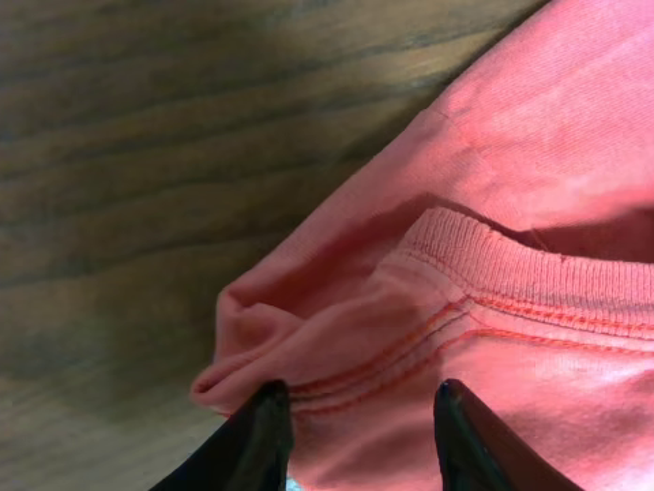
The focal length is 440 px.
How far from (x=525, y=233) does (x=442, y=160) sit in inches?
1.14

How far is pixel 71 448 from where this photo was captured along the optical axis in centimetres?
11.4

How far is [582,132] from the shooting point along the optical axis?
4.37 inches

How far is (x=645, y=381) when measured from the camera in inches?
3.84

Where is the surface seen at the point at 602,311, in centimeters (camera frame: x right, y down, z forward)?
(6.3, 1.5, 9.6)

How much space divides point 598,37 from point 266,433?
0.408 feet

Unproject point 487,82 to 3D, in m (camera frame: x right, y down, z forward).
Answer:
(0.041, -0.041, 0.109)

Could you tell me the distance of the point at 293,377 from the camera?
3.68 inches

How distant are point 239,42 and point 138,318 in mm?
74

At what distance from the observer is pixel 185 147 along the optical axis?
113 mm

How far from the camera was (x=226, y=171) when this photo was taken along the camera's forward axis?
0.11 meters

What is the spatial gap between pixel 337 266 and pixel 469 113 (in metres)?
0.05

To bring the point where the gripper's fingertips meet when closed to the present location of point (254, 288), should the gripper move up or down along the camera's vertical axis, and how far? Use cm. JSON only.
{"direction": "up", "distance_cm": 2.4}

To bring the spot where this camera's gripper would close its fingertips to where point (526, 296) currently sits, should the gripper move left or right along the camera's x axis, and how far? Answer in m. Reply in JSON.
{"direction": "right", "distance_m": 0.038}

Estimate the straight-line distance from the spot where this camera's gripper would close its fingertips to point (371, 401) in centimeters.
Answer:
0.4

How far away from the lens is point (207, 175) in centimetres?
11.4

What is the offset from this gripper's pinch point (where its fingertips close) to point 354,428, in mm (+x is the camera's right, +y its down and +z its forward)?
(-1, 7, 3)

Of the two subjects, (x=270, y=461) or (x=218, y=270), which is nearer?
(x=270, y=461)

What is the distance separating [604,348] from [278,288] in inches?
3.03

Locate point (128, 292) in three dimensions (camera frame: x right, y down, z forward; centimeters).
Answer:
(-4.9, 1.2, 11.4)

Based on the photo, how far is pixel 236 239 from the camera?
115 millimetres

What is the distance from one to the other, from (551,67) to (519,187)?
3.2cm

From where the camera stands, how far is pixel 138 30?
0.367 feet

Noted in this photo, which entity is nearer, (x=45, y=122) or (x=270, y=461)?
(x=270, y=461)
